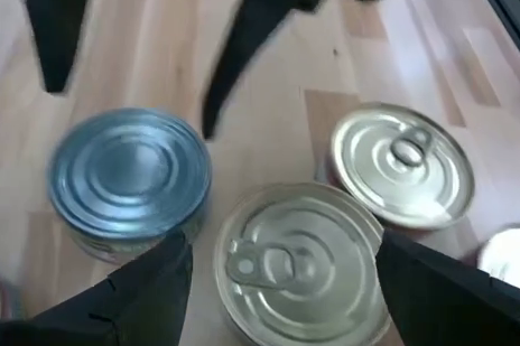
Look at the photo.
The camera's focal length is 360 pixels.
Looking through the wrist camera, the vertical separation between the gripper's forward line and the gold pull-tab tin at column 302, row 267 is 1.5 inches down.
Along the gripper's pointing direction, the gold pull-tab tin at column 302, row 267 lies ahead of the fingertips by 1.9 inches.
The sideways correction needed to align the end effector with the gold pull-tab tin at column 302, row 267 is 0.5 inches to the right.
